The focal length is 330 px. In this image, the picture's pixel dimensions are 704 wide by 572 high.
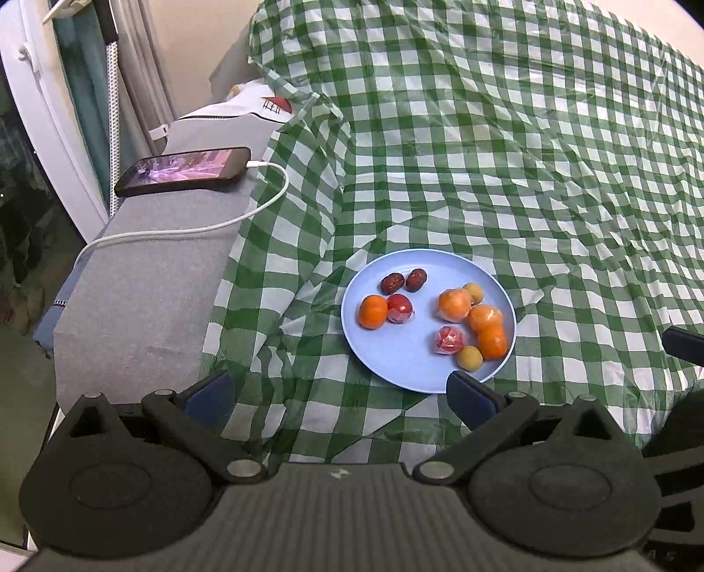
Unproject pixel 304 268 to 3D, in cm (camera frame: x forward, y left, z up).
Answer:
(33.8, 3.9, 2.6)

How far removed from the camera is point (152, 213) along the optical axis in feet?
0.922

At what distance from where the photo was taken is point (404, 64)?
20.97 inches

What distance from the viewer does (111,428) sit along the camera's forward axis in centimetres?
6.4

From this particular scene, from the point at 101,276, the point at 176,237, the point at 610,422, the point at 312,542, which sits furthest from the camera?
the point at 176,237

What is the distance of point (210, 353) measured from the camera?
210mm

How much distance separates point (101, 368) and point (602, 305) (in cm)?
55.8

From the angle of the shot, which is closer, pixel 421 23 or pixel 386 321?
pixel 386 321

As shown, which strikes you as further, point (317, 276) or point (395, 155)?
point (395, 155)

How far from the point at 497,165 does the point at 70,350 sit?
69.6 cm

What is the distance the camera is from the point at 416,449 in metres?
0.272

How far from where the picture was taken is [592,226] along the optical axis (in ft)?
1.477

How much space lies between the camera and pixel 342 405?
0.304 meters

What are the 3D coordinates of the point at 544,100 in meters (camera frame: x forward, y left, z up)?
(0.518, -0.440, 0.421)

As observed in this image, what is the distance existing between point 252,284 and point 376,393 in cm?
15.8

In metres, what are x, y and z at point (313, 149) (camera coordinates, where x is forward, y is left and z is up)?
(0.468, 0.045, 0.221)

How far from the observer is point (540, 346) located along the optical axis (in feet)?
1.085

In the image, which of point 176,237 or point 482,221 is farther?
point 482,221

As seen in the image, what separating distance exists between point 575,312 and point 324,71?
2.022ft

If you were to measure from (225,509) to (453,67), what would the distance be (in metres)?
0.699

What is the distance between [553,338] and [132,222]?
0.481m

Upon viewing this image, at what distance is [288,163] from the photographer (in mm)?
431

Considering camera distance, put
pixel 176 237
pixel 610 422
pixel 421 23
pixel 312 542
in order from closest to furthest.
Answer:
1. pixel 312 542
2. pixel 610 422
3. pixel 176 237
4. pixel 421 23
